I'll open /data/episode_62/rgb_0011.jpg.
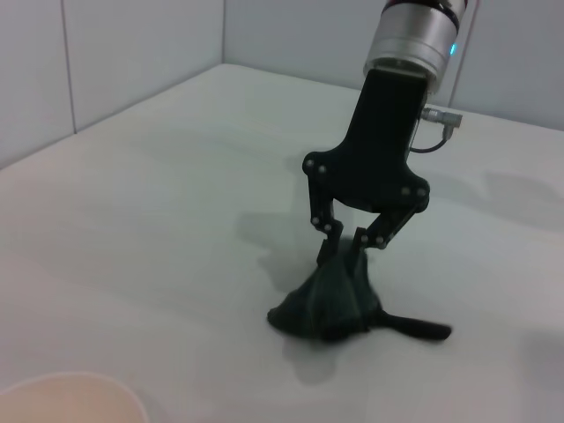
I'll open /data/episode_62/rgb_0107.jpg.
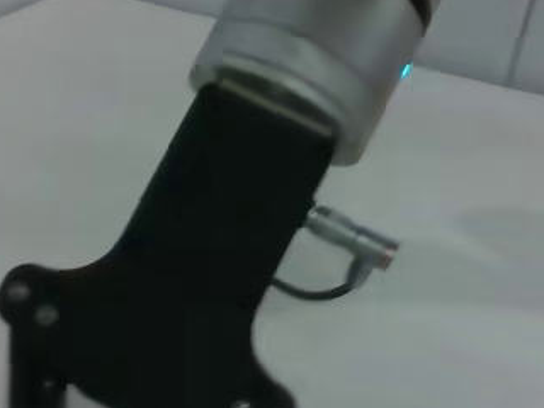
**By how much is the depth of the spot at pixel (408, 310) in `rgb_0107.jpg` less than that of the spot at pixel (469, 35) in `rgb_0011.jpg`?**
260 mm.

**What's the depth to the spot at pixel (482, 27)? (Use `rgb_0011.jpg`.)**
779 mm.

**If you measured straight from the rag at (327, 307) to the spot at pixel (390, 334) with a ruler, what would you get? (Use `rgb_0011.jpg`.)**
54 mm.

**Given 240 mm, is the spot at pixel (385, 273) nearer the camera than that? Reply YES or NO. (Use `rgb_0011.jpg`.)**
NO.

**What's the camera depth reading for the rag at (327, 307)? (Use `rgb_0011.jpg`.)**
375 mm.

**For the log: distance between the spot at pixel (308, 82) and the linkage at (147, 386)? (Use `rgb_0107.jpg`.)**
87 mm.

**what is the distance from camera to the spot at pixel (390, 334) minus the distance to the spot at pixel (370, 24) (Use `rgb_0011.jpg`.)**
-443 mm.

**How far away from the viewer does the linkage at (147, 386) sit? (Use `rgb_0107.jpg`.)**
260 mm.

